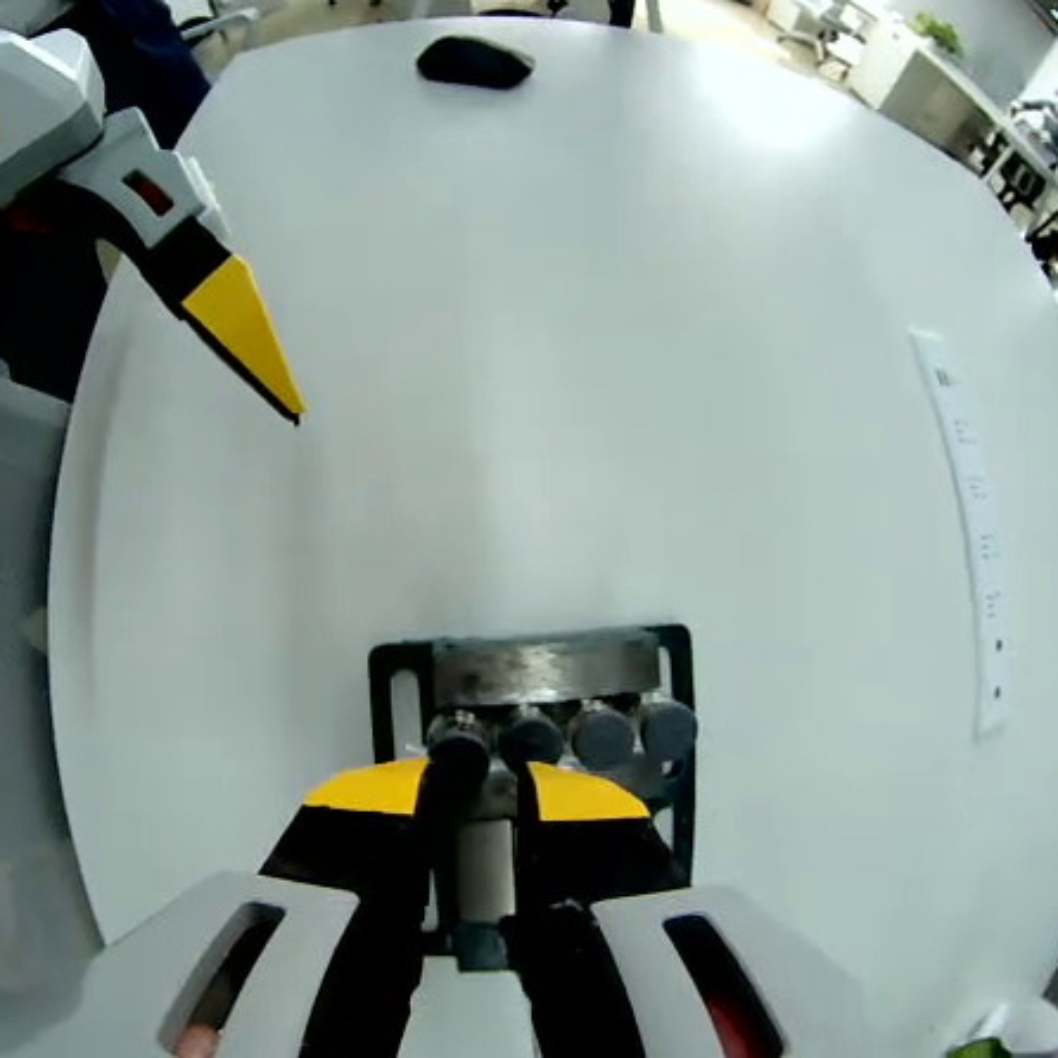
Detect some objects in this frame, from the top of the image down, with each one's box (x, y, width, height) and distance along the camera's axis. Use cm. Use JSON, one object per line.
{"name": "metal cylinder", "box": [636, 693, 61, 68], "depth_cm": 13.7}
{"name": "metal cylinder", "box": [569, 700, 67, 71], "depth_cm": 13.6}
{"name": "metal cylinder", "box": [496, 705, 69, 64], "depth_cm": 14.0}
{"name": "metal cylinder", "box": [427, 709, 64, 83], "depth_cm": 13.6}
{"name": "metal cylinder", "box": [455, 818, 60, 107], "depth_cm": 16.2}

